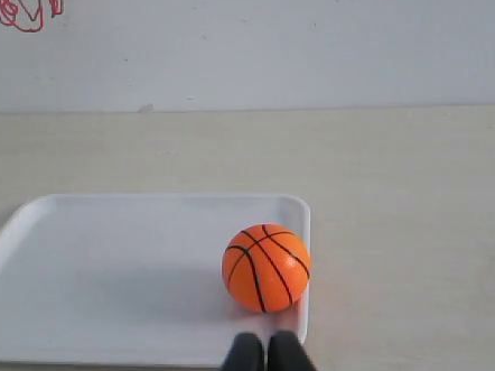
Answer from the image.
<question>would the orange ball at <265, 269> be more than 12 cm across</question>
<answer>nope</answer>
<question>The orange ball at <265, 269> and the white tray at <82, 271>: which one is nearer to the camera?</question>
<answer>orange ball</answer>
